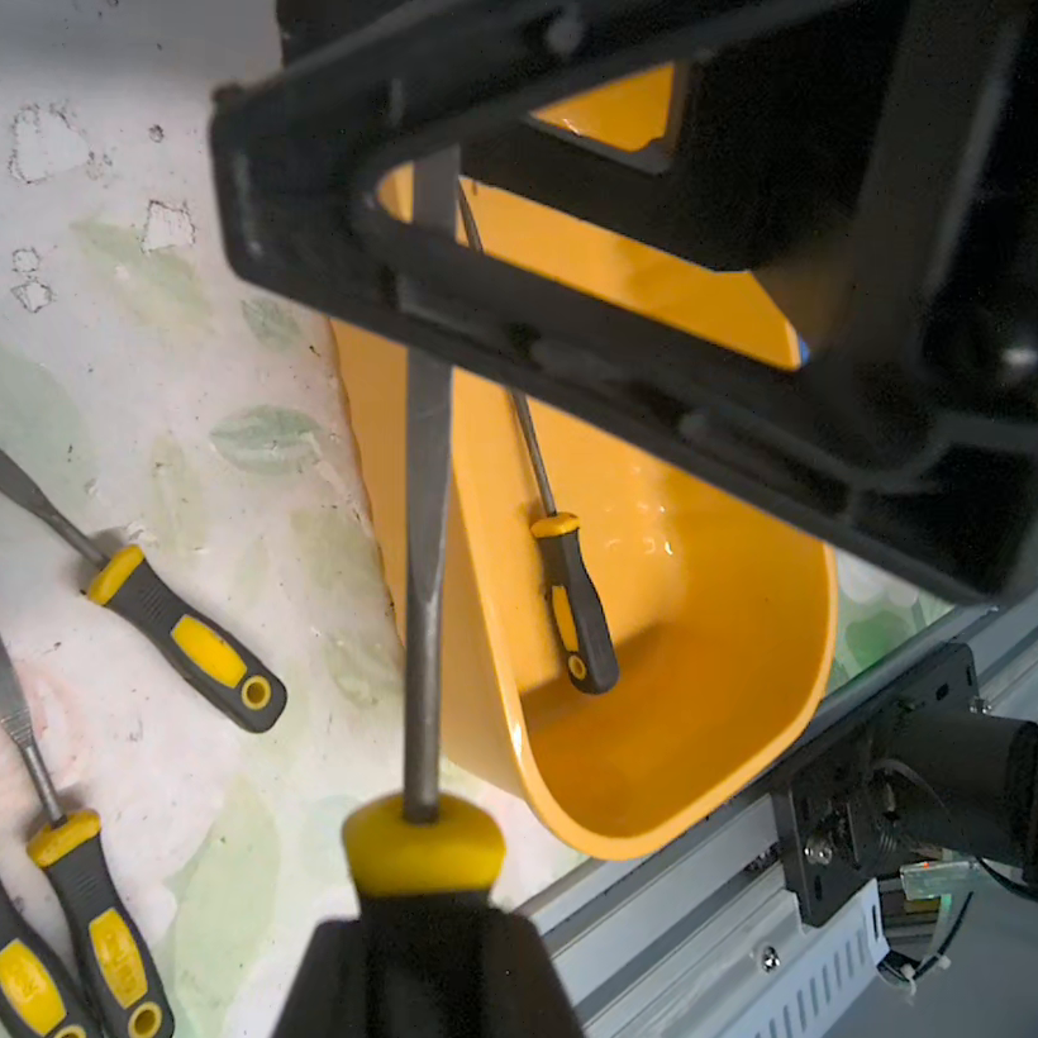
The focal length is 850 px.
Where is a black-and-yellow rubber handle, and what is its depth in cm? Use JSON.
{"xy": [215, 663], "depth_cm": 22.3}
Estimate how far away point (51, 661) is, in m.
0.215
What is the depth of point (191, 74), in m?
0.247
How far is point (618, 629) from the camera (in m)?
0.329
